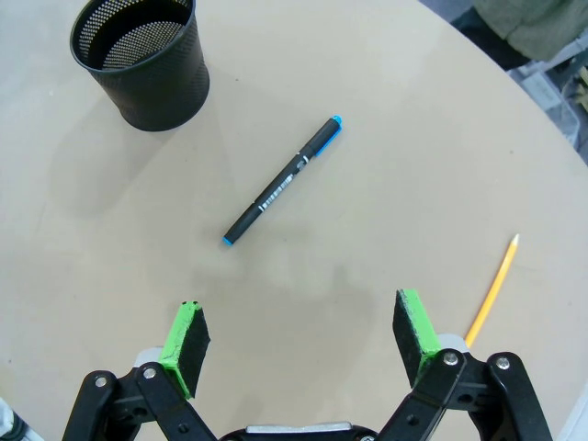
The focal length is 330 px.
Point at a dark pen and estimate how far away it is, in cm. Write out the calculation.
Pixel: (329, 130)
Opposite edges: (225, 243), (340, 119)
Span in pixels = sqrt((340 - 225)**2 + (243 - 119)**2) = 169 px
Real span ~ 13.1 cm
Distance = focal length * real span / span in pixels = 330 * 13.1 / 169 = 25.6 cm
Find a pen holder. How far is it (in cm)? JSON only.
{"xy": [138, 46], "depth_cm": 22.1}
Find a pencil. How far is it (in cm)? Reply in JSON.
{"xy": [513, 245], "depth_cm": 27.3}
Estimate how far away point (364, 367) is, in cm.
24.9
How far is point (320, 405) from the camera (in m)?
0.241
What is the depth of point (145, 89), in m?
0.181
